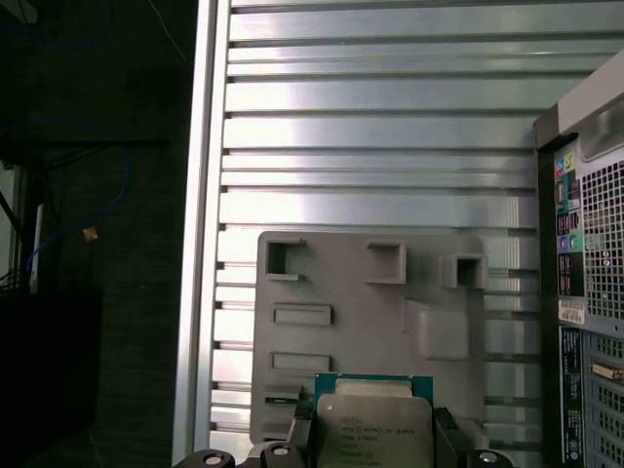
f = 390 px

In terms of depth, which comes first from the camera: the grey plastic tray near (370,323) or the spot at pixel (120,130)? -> The grey plastic tray near (370,323) is closest.
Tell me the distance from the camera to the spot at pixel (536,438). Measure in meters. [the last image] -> The spot at pixel (536,438) sits about 0.359 m away.
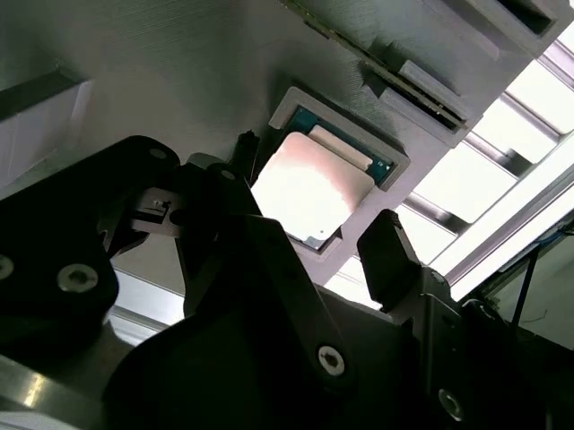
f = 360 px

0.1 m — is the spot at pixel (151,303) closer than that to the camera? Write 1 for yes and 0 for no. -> 0
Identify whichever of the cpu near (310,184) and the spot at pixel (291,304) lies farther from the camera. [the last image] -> I think the cpu near (310,184).
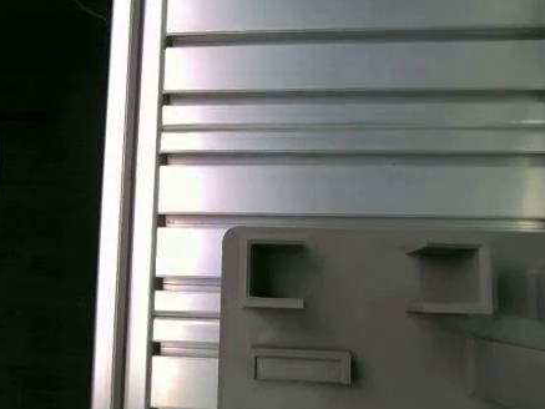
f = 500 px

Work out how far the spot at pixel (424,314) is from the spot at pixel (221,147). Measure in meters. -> About 0.160 m, straight-line.
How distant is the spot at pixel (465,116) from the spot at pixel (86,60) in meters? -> I get 1.152 m.
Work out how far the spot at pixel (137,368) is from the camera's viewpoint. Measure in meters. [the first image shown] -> Approximately 1.277 m.
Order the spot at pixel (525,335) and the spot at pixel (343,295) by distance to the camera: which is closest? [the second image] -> Looks like the spot at pixel (343,295).
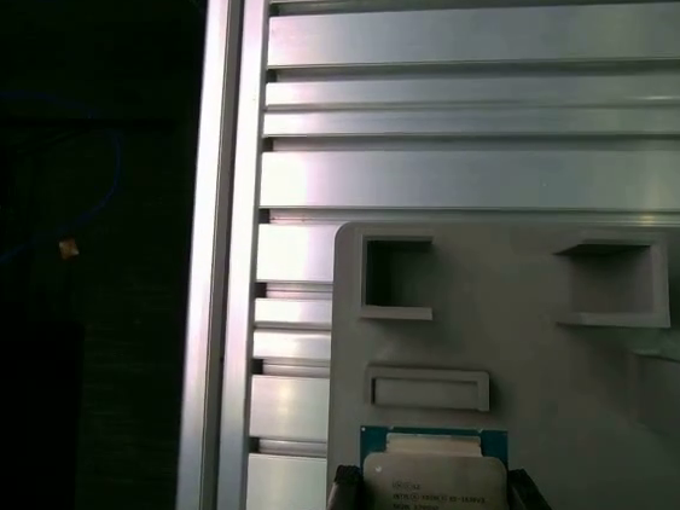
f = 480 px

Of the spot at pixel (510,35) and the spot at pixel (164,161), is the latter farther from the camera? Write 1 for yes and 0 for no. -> 1
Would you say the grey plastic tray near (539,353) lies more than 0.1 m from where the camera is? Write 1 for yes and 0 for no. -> 1
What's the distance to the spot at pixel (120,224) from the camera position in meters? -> Roughly 1.182 m.
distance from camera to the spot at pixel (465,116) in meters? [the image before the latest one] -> The spot at pixel (465,116) sits about 0.321 m away.
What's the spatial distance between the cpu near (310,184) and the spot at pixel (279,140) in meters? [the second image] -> Approximately 0.022 m.
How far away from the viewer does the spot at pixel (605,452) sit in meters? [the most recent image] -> Estimated at 0.233 m.
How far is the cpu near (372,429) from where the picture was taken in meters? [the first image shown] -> 0.146 m or so.
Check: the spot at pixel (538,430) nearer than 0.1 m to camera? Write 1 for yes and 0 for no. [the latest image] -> 0
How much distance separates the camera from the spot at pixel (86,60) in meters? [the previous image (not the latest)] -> Close to 1.256 m.
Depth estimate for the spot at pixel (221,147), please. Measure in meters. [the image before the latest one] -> Roughly 0.315 m.
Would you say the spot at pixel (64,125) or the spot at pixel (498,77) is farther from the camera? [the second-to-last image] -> the spot at pixel (64,125)
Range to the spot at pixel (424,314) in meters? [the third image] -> Depth: 0.298 m.
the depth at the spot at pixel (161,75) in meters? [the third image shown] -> Depth: 0.327 m.
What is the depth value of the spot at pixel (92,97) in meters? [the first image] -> 1.362 m, roughly.
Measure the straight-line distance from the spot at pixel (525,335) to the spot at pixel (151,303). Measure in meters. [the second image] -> I'd say 1.585 m.
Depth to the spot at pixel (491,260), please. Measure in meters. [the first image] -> Close to 0.374 m.
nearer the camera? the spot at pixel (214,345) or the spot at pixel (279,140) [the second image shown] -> the spot at pixel (214,345)
